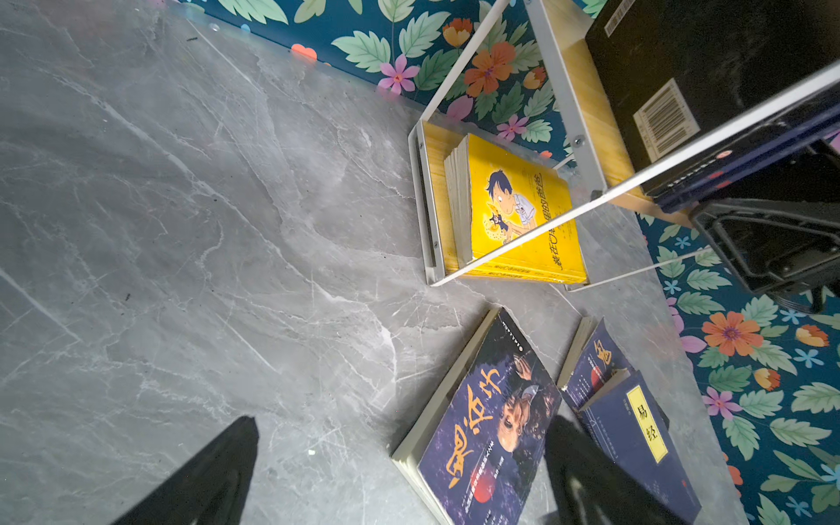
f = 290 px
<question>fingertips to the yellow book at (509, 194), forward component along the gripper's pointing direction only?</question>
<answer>around 30.5 cm</answer>
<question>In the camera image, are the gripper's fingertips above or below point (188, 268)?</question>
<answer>below</answer>
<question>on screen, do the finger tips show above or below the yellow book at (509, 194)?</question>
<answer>below</answer>
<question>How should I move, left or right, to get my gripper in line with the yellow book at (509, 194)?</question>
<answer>right</answer>
